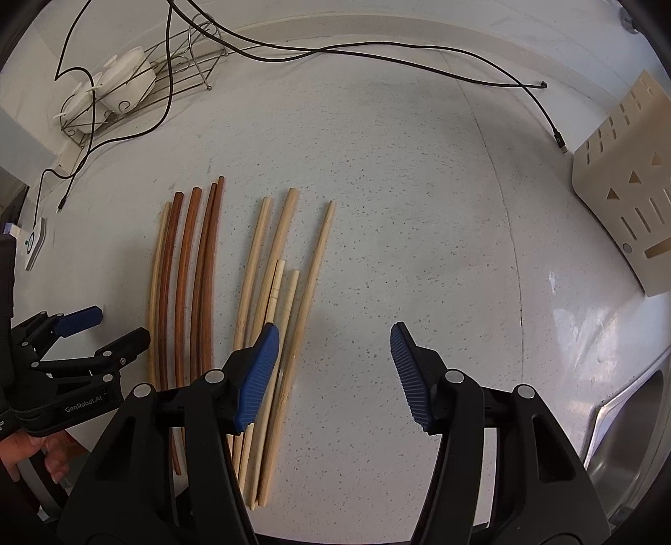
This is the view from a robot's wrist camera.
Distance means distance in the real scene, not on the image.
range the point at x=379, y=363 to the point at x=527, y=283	5 in.
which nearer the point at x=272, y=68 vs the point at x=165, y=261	The point at x=165, y=261.
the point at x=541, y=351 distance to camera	6 in.
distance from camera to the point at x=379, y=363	6 in.
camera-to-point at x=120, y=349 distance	5 in.
